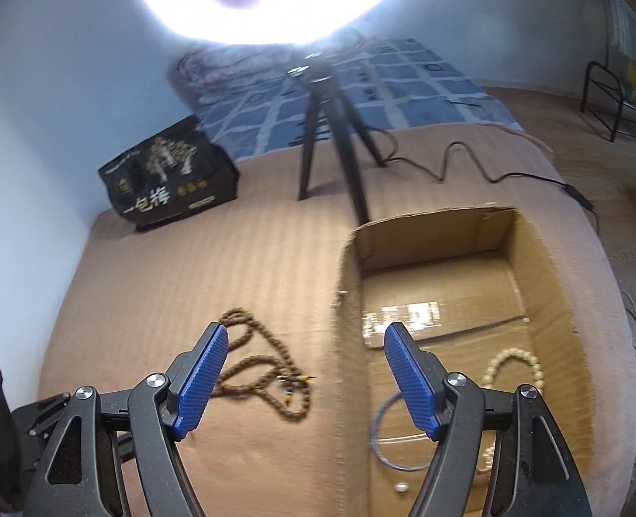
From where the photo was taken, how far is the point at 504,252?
223mm

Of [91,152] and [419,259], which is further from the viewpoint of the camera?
[91,152]

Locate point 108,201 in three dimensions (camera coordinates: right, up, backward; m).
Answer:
(-0.586, 0.159, -0.572)

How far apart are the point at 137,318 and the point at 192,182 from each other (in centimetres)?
22.4

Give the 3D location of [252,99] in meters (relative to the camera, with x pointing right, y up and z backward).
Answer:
(-0.210, 0.522, -0.752)

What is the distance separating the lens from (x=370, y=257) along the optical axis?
24.9cm

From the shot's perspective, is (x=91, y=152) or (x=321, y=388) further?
(x=91, y=152)

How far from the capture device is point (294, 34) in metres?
0.17

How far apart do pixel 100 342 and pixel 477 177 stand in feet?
2.01

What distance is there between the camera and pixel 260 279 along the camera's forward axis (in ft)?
0.99

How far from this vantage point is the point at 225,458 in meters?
0.19

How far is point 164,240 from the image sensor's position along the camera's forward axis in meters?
0.40

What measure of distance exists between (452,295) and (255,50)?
992 mm

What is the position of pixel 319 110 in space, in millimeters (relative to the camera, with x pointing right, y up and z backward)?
(3, 154, -251)

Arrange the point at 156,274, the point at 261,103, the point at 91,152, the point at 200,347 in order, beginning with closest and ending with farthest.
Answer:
the point at 200,347
the point at 156,274
the point at 91,152
the point at 261,103

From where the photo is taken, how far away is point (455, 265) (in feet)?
0.78

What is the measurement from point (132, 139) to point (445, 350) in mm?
946

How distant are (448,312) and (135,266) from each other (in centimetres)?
46.3

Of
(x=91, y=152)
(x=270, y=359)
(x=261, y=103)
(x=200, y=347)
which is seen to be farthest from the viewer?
(x=261, y=103)

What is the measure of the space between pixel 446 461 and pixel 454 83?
772 millimetres

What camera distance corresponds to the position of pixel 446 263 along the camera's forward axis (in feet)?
0.80

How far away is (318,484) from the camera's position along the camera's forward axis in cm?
16.3

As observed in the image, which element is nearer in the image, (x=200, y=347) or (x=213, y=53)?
(x=200, y=347)
